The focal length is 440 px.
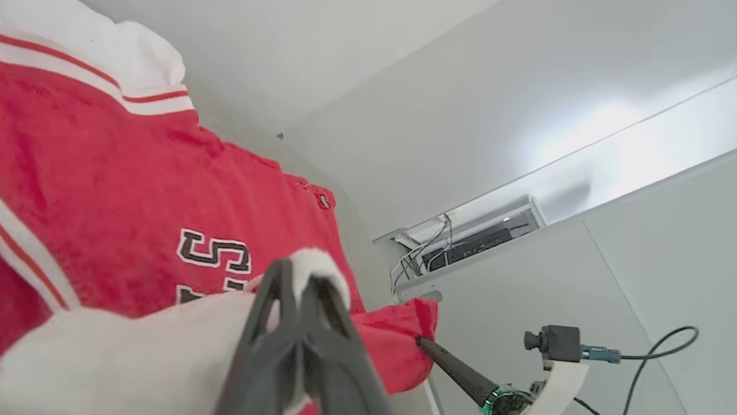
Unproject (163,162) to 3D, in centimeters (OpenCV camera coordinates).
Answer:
(-13.5, -3.1, 27.9)

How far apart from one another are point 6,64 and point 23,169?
0.064m

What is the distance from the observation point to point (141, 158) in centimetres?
26.0

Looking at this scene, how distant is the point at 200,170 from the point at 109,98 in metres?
0.080

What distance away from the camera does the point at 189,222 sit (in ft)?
0.906

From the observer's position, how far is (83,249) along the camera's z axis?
198 mm

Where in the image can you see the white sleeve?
(120,381)

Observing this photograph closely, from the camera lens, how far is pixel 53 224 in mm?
188

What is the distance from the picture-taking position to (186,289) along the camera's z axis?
0.823 ft

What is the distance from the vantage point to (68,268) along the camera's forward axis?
186 mm

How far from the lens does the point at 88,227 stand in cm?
20.4

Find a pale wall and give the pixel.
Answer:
(355, 1)

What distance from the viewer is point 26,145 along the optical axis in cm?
19.0

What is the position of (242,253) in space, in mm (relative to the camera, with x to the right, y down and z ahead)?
(-92, 33, 318)

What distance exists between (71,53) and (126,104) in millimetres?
43
